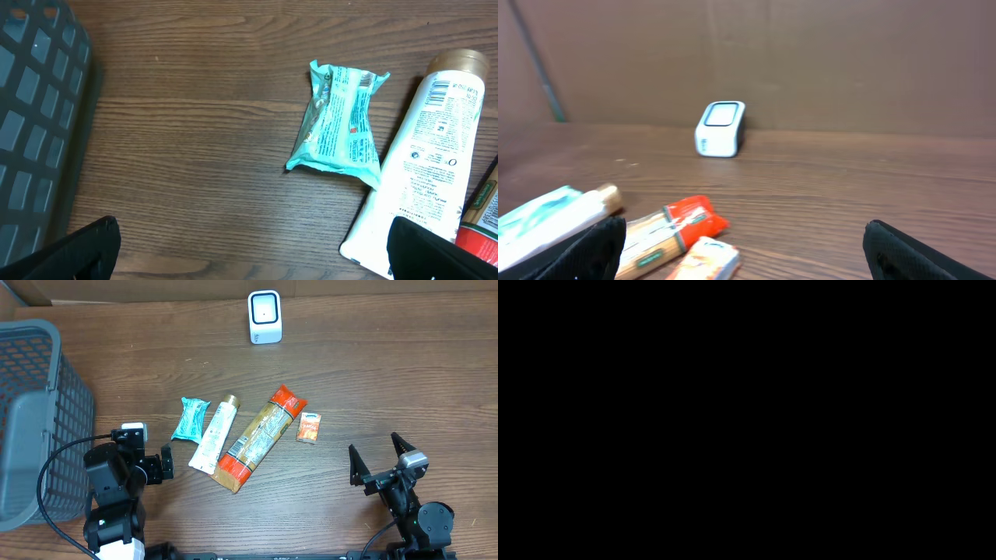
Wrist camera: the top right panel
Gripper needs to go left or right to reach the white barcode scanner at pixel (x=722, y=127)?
left
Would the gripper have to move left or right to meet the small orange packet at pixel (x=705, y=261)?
left
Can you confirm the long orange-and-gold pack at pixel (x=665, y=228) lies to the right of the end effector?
no
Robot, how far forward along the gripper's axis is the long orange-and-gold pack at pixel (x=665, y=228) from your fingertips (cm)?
~16.8 cm
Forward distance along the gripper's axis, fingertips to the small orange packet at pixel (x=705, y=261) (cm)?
~12.2 cm
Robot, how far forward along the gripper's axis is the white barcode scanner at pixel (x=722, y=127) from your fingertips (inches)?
~16.7 in
